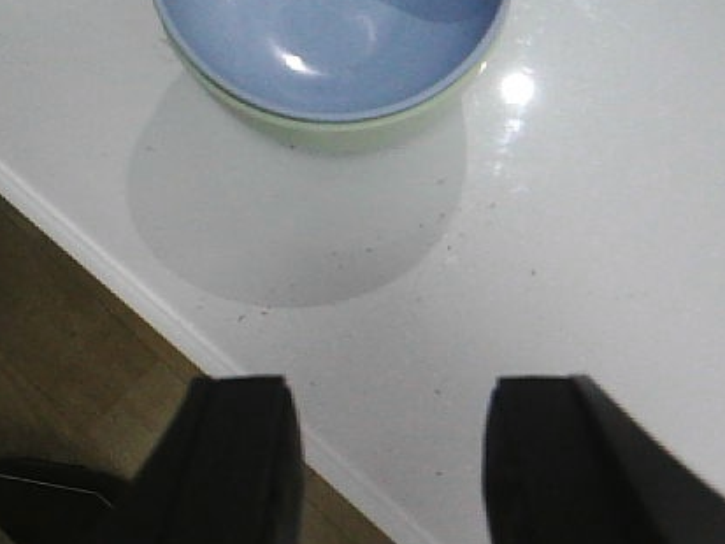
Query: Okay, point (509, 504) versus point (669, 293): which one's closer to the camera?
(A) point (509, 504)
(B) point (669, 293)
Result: (A)
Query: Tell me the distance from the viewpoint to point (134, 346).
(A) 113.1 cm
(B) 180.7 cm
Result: (A)
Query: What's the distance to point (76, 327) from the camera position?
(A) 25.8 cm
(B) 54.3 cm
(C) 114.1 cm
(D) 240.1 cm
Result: (C)
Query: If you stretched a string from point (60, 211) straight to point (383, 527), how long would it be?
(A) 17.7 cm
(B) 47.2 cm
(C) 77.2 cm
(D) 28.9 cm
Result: (A)
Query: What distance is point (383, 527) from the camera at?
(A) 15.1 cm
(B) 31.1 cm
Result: (B)
